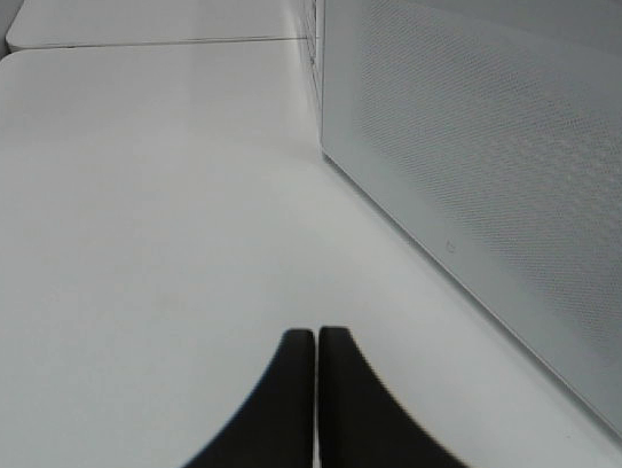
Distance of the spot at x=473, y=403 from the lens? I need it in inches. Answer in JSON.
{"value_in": 15.0}
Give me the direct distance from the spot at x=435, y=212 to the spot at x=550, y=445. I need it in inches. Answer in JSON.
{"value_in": 6.7}
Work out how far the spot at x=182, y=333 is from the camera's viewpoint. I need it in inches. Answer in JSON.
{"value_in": 16.5}
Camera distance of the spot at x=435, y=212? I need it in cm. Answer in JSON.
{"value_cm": 42.4}
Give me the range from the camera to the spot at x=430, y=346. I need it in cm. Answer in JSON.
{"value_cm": 41.0}
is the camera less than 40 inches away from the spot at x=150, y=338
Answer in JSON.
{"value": true}
